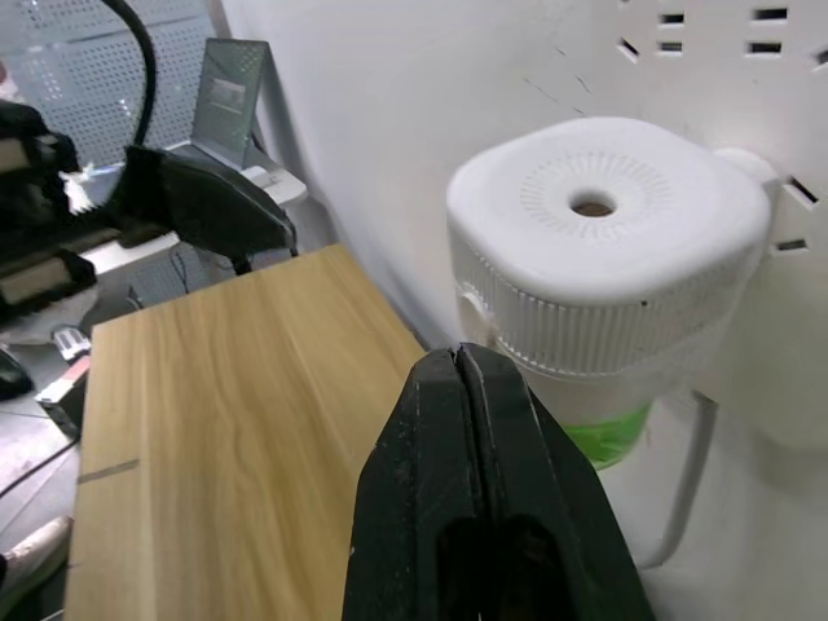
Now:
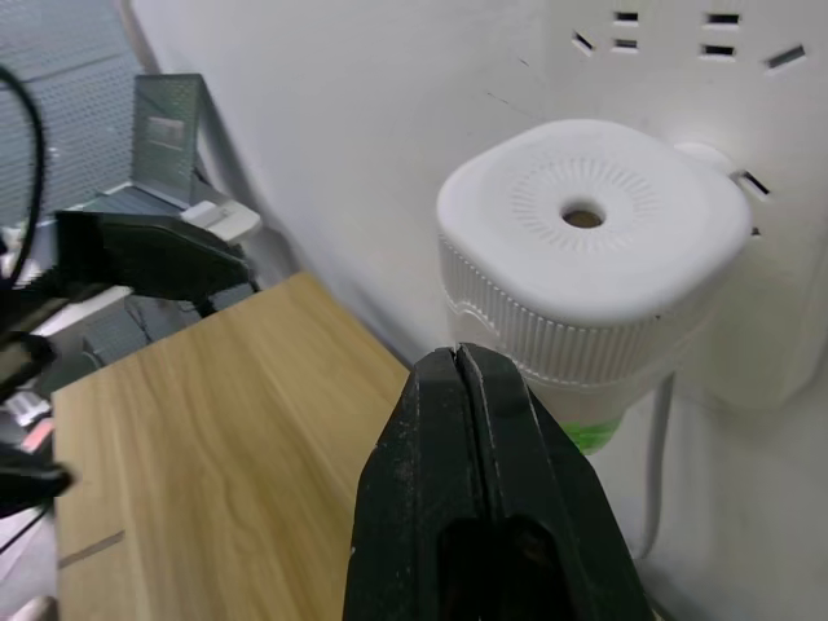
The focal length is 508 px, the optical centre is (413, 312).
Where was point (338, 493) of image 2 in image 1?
[340, 455]
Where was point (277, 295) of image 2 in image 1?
[311, 263]
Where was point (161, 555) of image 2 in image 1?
[168, 486]
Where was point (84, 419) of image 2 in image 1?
[117, 354]
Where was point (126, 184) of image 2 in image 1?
[185, 142]
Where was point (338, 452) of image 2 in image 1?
[346, 417]
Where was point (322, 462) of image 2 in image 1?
[330, 425]
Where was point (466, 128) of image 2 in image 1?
[508, 114]
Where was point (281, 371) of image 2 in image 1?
[304, 335]
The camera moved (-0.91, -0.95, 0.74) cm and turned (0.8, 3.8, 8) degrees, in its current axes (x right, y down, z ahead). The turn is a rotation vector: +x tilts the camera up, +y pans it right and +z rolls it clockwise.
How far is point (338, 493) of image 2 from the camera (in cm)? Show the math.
In image 1: (340, 455)
Lens distortion: small
Without the rotation = (340, 455) rotated by (-0.8, -3.8, -8) degrees = (327, 476)
Disparity in y = 476 - 493 = -17 px
Pixels from centre = 476 - 312 = 164 px
Depth = (focal length * move down - pixels from centre * move ahead) / disparity = (508 * (-0.95) - 164 * 0.74) / (-17) = (-482.6 - 121.36) / (-17) = -603.96 / (-17) = 35.5 cm
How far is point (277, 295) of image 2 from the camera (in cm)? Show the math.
In image 1: (311, 263)
Lens distortion: small
Without the rotation = (311, 263) rotated by (-0.8, -3.8, -8) degrees = (270, 287)
Disparity in y = 287 - 295 = -8 px, too small to triangulate
Depth ~ 58.6 cm
